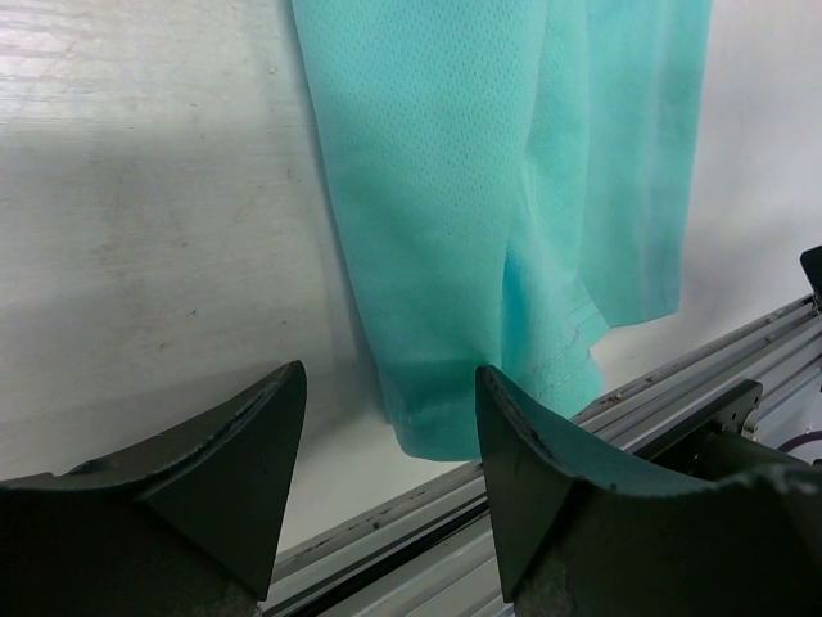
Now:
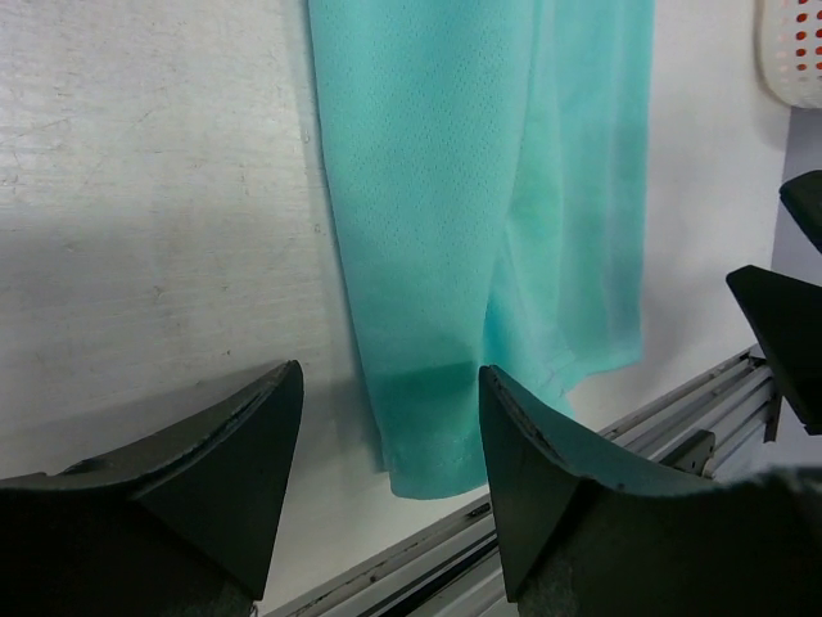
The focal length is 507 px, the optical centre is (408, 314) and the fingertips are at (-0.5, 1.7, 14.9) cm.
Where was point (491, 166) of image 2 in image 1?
[507, 94]
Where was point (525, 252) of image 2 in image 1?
[543, 194]
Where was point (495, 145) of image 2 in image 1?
[512, 68]
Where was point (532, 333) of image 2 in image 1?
[552, 286]
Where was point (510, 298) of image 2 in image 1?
[527, 249]
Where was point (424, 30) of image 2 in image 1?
out of view
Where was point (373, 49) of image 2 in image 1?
out of view
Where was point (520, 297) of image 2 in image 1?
[538, 246]
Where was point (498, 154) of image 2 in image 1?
[516, 79]
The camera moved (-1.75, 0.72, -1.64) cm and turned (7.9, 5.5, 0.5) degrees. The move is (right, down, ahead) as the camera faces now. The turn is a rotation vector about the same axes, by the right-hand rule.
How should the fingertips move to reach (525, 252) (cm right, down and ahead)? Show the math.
Match in image 1: (543, 194)
Lens distortion: small
With the camera's turn undone = (543, 194) rotated by (-7.9, -5.5, -0.5) degrees = (489, 267)
Disparity in x = 489 − 525 = -36 px
Pixels from centre = 489 − 408 = 81 px
Depth = (focal length × move right − pixels from centre × move ahead) ÷ disparity = (507 × (-1.75) − 81 × (-1.64)) ÷ (-36) = (-887.25 − (-132.84)) ÷ (-36) = -754.41 ÷ (-36) = 21.0 cm
Right of the camera = (x − centre x) × depth ÷ focal length = (525 − 408) × 21.0 ÷ 507 = 4.8 cm
Down from the camera = (y − centre y) × depth ÷ focal length = (252 − 314) × 21.0 ÷ 507 = -2.6 cm
From the fingertips = (right, down, depth) − fingertips = (4.8, -2.6, 21.0) − (-0.5, 1.7, 14.9) = (5.3, -4.3, 6.1) cm
Would the fingertips close on that exact spot? no
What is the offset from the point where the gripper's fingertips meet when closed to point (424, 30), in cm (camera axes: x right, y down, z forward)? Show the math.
Match in image 1: out of view, so can't triangulate
Depth by eye ≈ 14.3 cm
Right of the camera = (x − centre x) × depth ÷ focal length = (424 − 408) × 14.3 ÷ 507 = 0.5 cm
Down from the camera = (y − centre y) × depth ÷ focal length = (30 − 314) × 14.3 ÷ 507 = -8.0 cm
From the fingertips = (right, down, depth) − fingertips = (0.5, -8.0, 14.3) − (-0.5, 1.7, 14.9) = (1.0, -9.7, -0.6) cm
Would the fingertips close on that exact spot? no
